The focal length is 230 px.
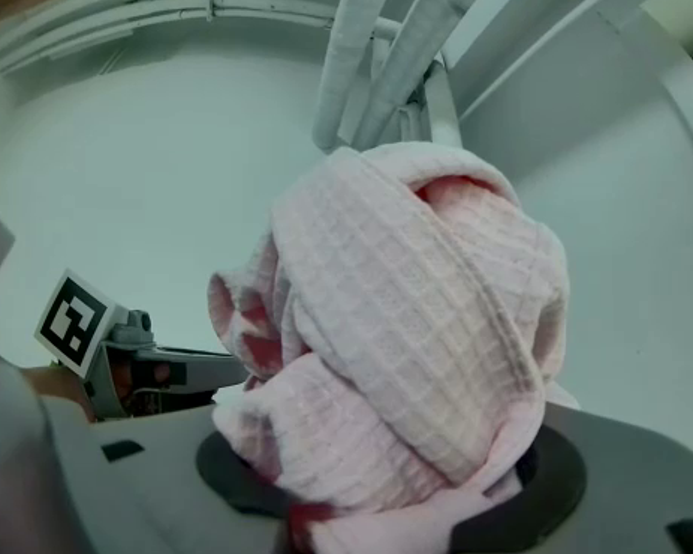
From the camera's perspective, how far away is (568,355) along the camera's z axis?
1.471 feet

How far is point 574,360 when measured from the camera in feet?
1.437

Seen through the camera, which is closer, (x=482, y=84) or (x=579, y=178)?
(x=579, y=178)

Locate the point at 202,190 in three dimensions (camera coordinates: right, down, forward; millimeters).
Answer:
(-765, -438, 1082)

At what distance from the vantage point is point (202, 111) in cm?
117.3

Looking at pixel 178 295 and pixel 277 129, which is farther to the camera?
pixel 178 295

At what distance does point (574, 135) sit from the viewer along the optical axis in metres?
0.410

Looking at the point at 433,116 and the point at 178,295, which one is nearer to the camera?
the point at 433,116

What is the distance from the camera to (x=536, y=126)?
0.464 m

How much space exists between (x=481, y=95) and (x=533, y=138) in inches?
9.06

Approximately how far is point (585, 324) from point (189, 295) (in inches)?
64.28

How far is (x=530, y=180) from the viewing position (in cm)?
48.8

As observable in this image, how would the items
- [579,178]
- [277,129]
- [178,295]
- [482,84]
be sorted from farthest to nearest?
[178,295]
[277,129]
[482,84]
[579,178]

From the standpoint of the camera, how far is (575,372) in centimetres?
43.4

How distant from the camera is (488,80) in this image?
515 mm

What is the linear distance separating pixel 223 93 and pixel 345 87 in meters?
0.897

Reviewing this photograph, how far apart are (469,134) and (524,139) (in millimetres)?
175

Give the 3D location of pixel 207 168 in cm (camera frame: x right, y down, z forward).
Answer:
(-75.8, -56.3, 107.9)

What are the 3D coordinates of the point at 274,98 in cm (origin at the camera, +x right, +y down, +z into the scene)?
(-37.5, -84.5, 91.6)

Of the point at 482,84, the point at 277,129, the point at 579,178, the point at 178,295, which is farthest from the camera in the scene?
the point at 178,295

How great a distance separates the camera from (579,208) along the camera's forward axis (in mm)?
425

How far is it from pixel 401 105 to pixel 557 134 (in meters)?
0.541

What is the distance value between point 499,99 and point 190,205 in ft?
4.851
